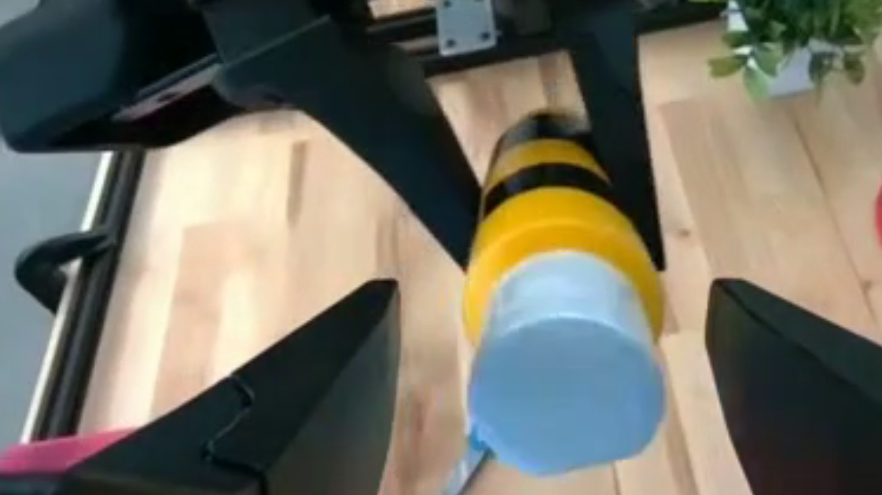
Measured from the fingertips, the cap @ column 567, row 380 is 0.010 m away.
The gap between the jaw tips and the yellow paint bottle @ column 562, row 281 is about 0.004 m.
